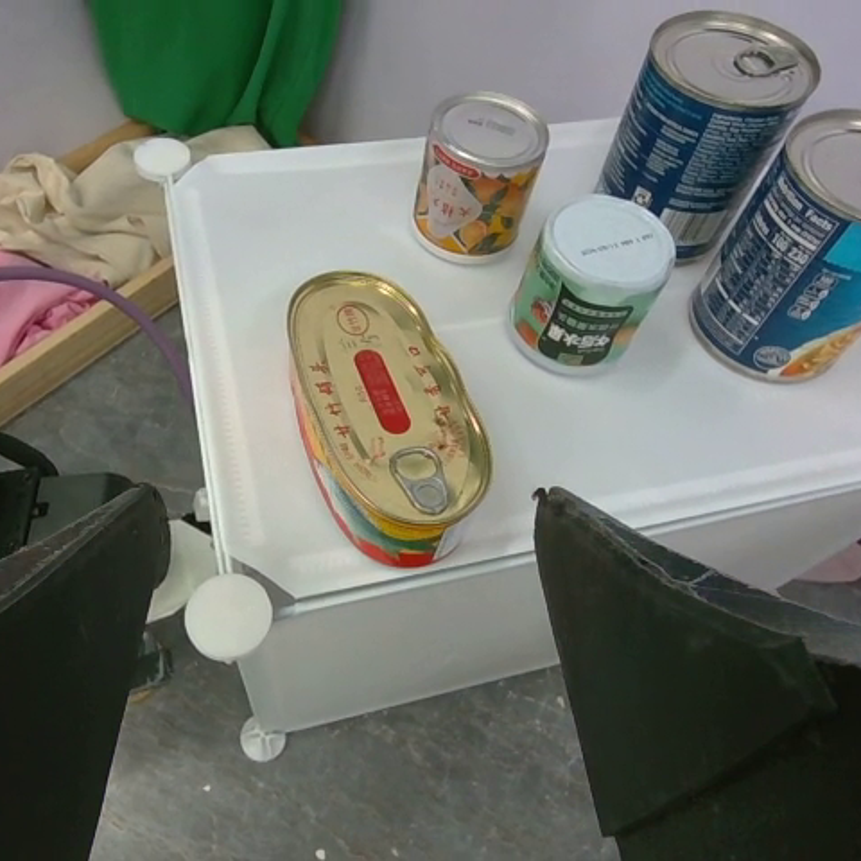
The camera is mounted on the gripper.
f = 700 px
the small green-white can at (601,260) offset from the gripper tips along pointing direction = 7 inches.
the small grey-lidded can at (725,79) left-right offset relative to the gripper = Right by 7 inches.
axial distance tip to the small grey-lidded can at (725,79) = 11 inches.
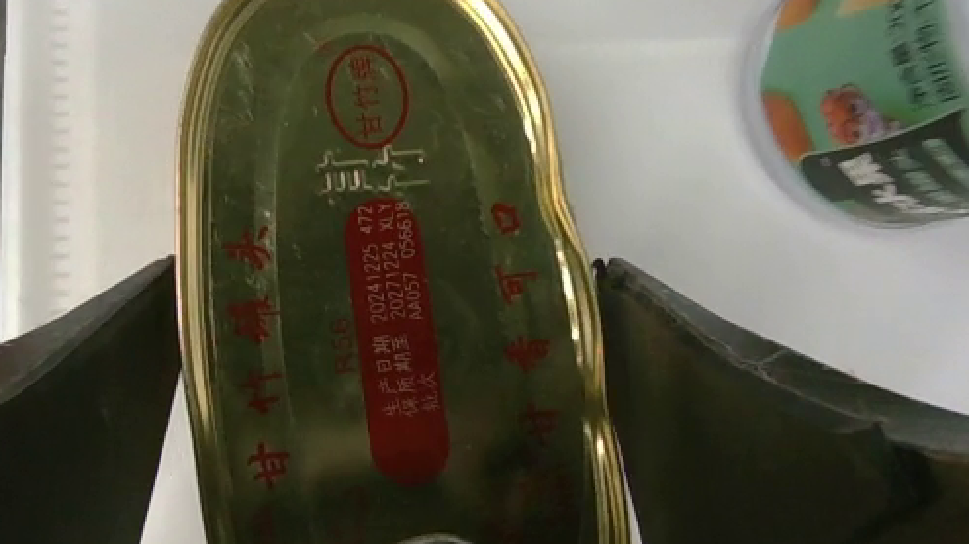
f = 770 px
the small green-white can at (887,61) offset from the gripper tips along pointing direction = 1 inch.
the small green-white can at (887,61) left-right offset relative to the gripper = Right by 4 inches.
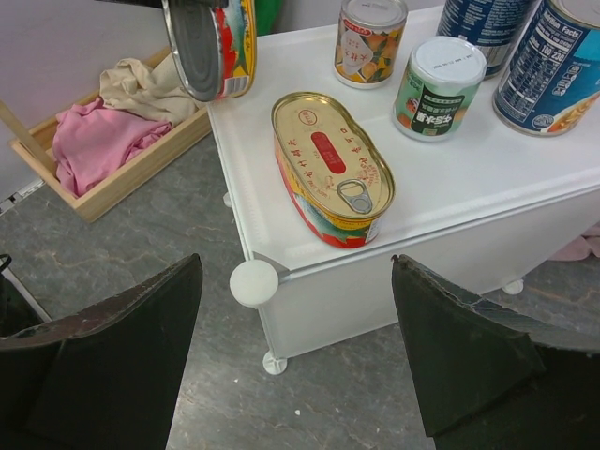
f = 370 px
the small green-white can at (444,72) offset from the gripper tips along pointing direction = 8 inches.
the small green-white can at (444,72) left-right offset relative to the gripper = Right by 5 inches.
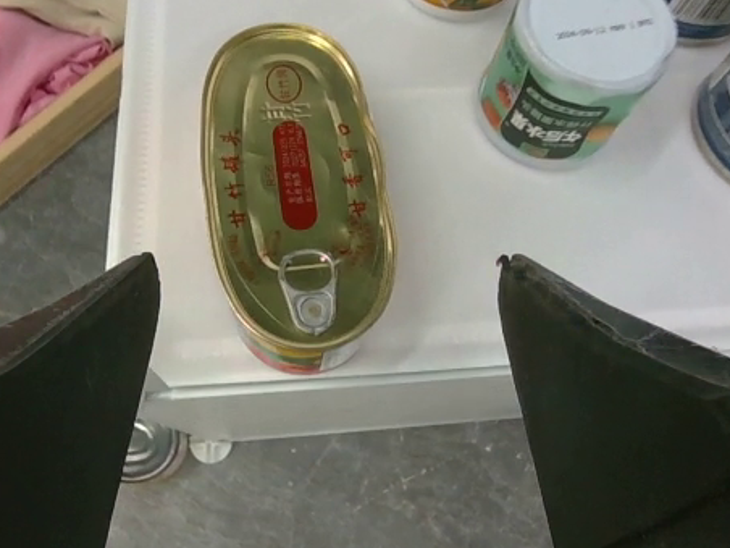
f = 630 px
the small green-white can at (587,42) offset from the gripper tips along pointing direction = 5 inches.
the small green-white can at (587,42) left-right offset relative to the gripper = Right by 4 inches.
